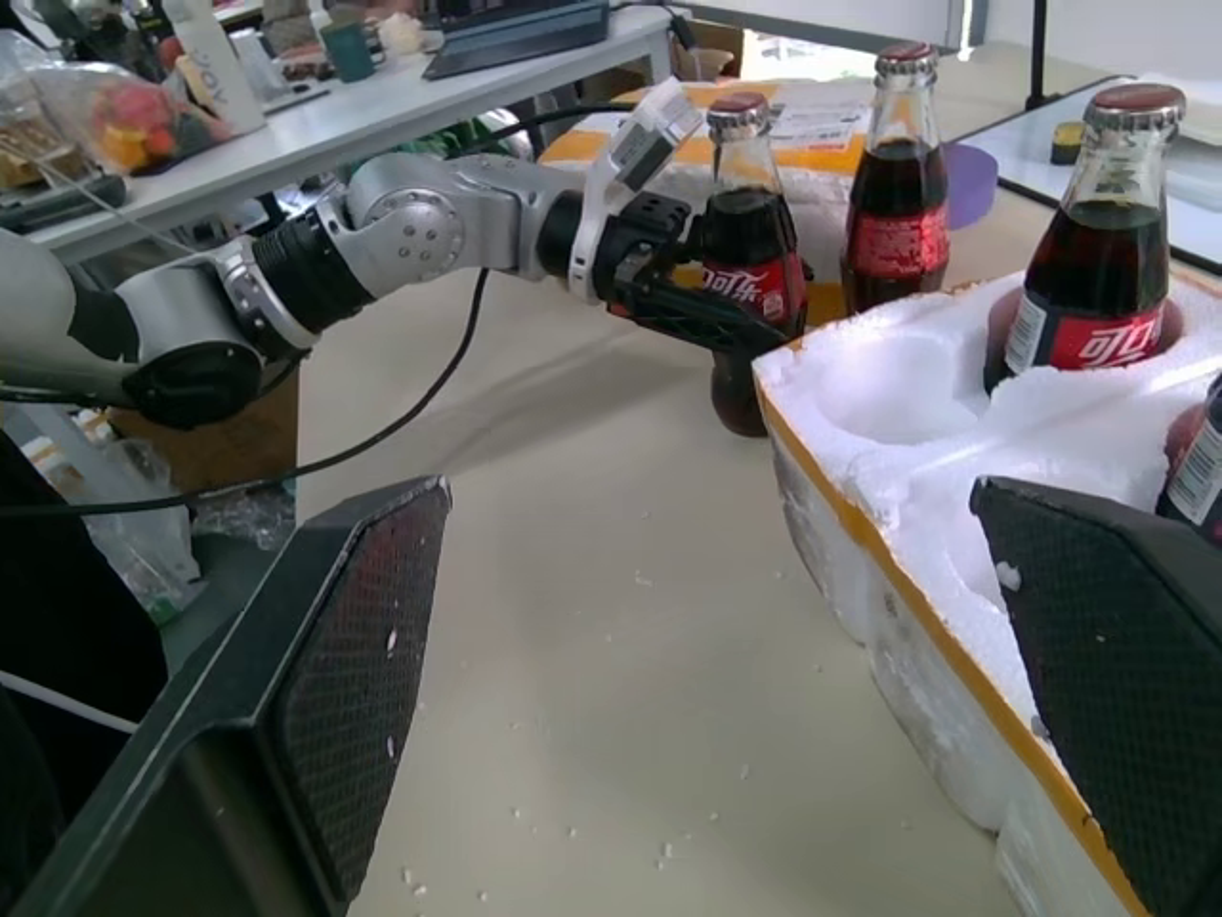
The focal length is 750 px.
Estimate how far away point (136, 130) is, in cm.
117.5
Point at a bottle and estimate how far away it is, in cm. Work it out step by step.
Location: (898, 243)
Edges: (856, 178), (946, 178)
Size in the image = 946 - 856 = 90 px
Actual size ~ 4.4 cm
Depth = focal length * actual size / size in the image = 750 * 4.4 / 90 = 36.7 cm
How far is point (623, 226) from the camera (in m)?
0.391
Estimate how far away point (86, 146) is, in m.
1.169
